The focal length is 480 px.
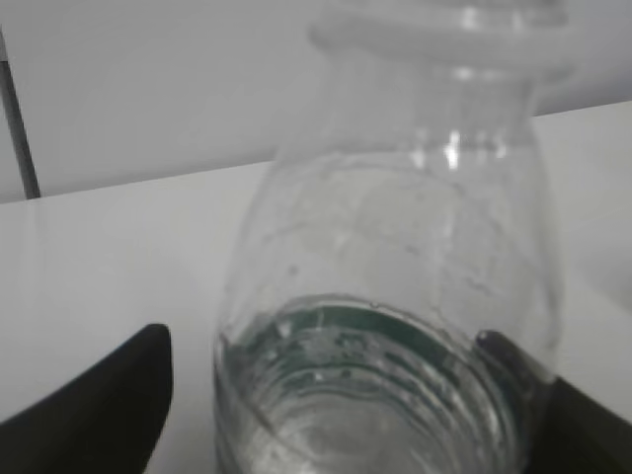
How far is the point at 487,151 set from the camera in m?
0.436

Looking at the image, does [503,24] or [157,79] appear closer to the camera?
[157,79]

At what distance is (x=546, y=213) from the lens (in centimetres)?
34.6

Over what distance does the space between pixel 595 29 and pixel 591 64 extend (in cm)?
4.4

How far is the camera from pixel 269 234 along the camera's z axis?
0.296 m

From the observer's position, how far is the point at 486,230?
1.062 ft

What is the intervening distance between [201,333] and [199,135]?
183mm

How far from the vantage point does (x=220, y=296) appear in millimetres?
240

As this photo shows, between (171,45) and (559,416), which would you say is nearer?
(559,416)

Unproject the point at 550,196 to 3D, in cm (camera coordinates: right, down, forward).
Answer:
(17.7, -1.9, 36.9)

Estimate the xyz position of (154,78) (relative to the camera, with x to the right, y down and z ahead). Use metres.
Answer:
(-0.105, -0.093, 0.320)

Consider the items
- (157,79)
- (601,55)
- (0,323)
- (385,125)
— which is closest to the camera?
(0,323)

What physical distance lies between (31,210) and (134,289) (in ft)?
0.335

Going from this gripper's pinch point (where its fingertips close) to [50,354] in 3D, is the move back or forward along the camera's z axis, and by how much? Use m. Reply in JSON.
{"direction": "forward", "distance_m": 0.080}

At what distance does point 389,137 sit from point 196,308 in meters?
0.260

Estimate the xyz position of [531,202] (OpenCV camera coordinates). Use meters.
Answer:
(0.158, -0.013, 0.358)

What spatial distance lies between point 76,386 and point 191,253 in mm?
183

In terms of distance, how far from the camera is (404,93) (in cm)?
44.3

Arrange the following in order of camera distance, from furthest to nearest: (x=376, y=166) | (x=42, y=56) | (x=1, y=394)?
1. (x=376, y=166)
2. (x=42, y=56)
3. (x=1, y=394)

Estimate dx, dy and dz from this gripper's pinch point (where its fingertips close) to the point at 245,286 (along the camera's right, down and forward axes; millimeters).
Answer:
(-39, 3, 133)

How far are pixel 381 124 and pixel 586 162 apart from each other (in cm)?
18.2

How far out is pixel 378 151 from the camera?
41.0 cm

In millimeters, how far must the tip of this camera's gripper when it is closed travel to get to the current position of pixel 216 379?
99

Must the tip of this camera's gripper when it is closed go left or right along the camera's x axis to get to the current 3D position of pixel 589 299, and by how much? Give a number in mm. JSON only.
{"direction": "right", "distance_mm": 145}

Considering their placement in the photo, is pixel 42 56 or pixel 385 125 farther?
pixel 385 125

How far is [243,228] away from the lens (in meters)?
0.298

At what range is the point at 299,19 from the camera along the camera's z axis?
1.149 feet
